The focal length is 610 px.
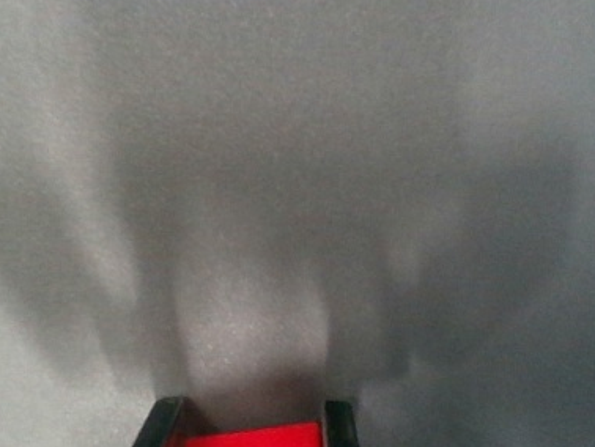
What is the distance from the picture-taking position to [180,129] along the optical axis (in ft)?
0.429

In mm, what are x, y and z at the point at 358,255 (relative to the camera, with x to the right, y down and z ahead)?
(14, 8, 144)

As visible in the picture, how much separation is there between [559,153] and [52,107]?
11.3 cm

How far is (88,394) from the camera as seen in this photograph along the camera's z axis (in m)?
0.148

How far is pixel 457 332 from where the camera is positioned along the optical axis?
0.153 metres

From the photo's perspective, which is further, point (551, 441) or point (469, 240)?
point (551, 441)

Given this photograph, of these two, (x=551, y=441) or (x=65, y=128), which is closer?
(x=65, y=128)

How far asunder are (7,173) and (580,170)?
5.09 inches

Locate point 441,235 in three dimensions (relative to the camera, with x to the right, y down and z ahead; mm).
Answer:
(34, 3, 145)

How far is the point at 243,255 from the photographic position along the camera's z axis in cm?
14.1

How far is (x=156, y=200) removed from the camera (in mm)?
135

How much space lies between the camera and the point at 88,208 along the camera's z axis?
13.4 cm

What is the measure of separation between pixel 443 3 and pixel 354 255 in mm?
58

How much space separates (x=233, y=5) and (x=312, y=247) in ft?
0.183

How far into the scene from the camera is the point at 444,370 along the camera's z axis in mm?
156

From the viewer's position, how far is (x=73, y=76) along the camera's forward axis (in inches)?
4.93

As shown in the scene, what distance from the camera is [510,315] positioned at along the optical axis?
15.3 cm

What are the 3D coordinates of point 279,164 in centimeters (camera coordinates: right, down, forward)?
(-0.4, -1.3, 13.5)

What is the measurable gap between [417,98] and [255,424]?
9.0cm

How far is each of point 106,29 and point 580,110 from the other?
105mm

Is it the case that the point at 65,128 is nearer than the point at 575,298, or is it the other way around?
the point at 65,128
